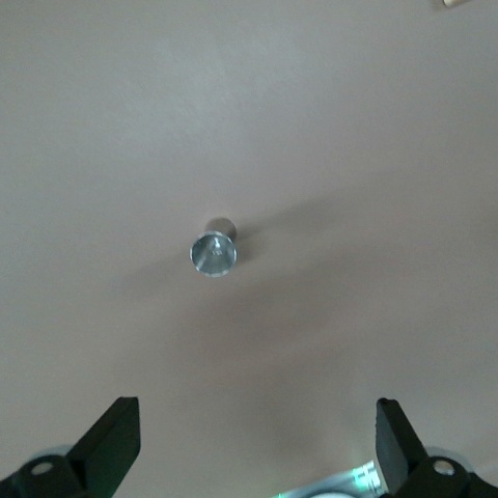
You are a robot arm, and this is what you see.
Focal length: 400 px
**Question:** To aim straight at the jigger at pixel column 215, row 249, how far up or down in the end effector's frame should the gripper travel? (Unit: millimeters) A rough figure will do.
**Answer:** 42 mm up

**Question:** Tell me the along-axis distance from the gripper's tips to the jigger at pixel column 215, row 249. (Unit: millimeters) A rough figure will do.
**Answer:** approx. 276 mm

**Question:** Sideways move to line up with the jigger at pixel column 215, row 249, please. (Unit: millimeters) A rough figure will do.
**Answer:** 66 mm left

